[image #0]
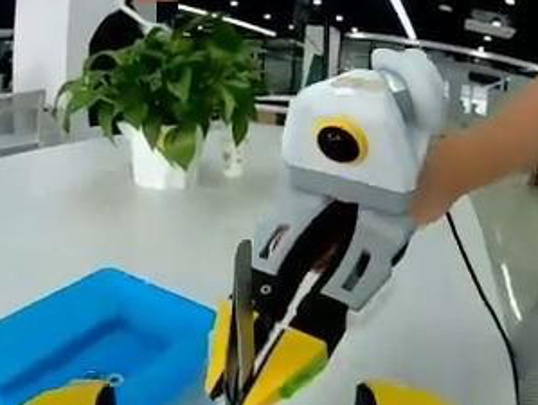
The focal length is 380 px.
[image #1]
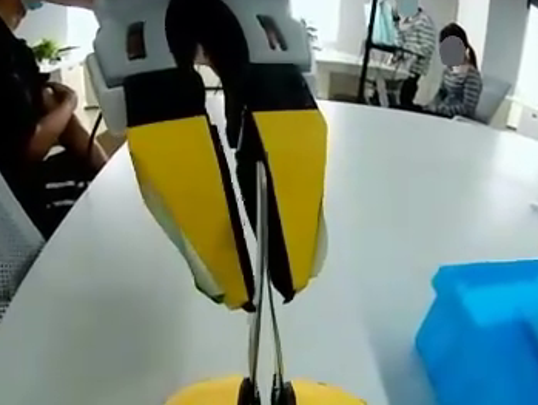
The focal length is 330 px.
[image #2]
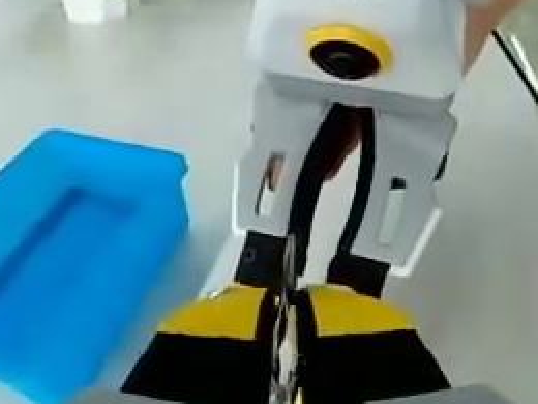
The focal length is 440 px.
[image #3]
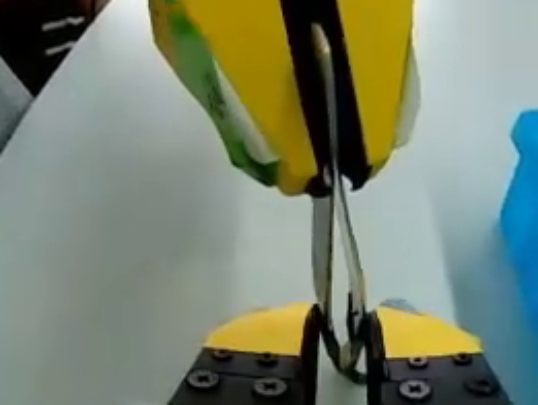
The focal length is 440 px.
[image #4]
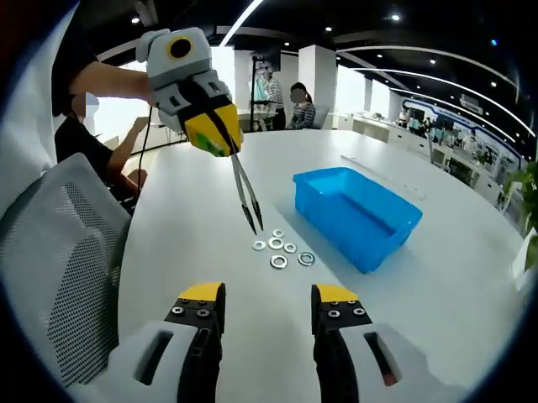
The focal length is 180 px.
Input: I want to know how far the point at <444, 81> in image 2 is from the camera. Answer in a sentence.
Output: From the lens, the point at <444, 81> in image 2 is about 0.136 m away.
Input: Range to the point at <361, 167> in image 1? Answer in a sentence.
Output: The point at <361, 167> in image 1 is at a depth of 0.390 m.
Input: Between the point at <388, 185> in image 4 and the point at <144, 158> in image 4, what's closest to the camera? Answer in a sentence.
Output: In the depth comparison of the point at <388, 185> in image 4 and the point at <144, 158> in image 4, the closer one is the point at <388, 185> in image 4.
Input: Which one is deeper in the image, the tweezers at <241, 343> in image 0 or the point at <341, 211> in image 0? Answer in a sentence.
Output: Between the point at <341, 211> in image 0 and the tweezers at <241, 343> in image 0, the object deeper in the scene is the point at <341, 211> in image 0.
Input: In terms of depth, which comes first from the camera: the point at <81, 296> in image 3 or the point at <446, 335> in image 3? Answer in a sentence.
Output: Of the point at <81, 296> in image 3 and the point at <446, 335> in image 3, nearest the camera position is the point at <446, 335> in image 3.
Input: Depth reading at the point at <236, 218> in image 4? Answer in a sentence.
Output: The point at <236, 218> in image 4 is at a depth of 0.251 m.
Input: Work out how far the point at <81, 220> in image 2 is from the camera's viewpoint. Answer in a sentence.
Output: Looking through the camera, the point at <81, 220> in image 2 is about 0.291 m away.
